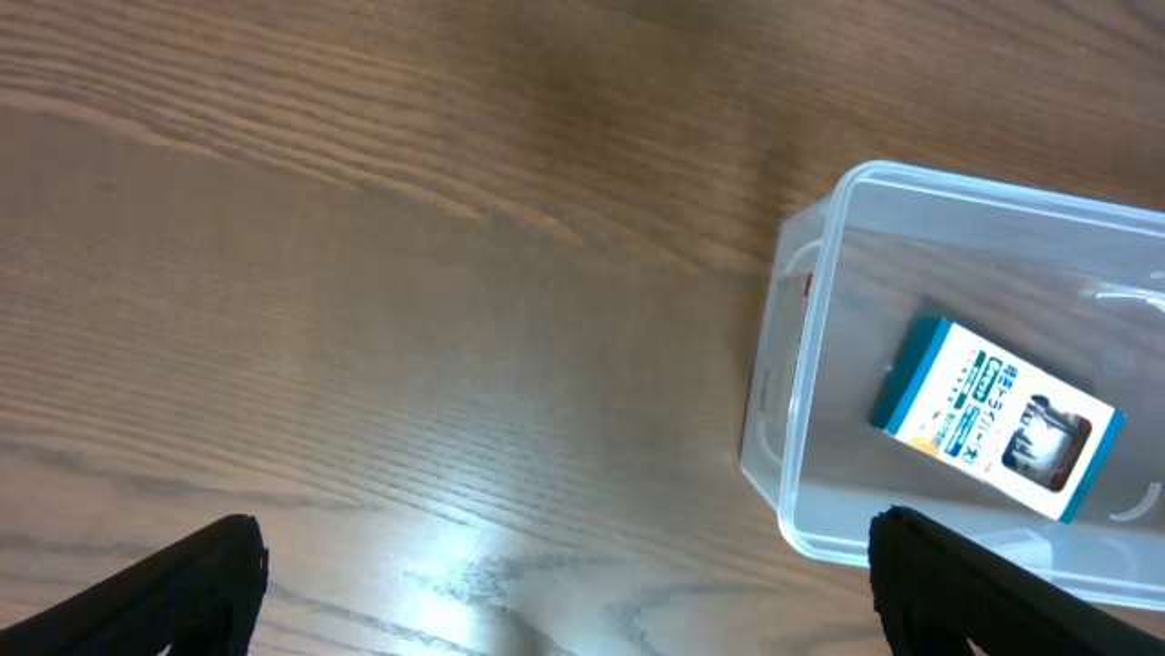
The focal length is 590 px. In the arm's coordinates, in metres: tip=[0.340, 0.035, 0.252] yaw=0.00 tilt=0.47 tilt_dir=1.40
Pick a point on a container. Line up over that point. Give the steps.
Container: at (1033, 263)
Where the gripper would land: (547, 385)
Error right in the image ~ 0.311 m
Error up in the image ~ 0.080 m
Image right, in the arm's axes = (cos(yaw), sin(yaw)) = (cos(0.00), sin(0.00)) = (1.000, 0.000)
Image up, in the arm's axes = (-sin(yaw), cos(yaw)) = (0.000, 1.000)
Move = error right * image right + error up * image up = 0.311 * (1.000, 0.000) + 0.080 * (0.000, 1.000) = (0.311, 0.080) m
Target = tip + move = (0.340, 0.035) + (0.311, 0.080) = (0.651, 0.115) m
Length of the move = sqrt(0.311**2 + 0.080**2) = 0.321 m
Lined up to begin with (within 0.02 m)? 0.321 >= 0.02, so no
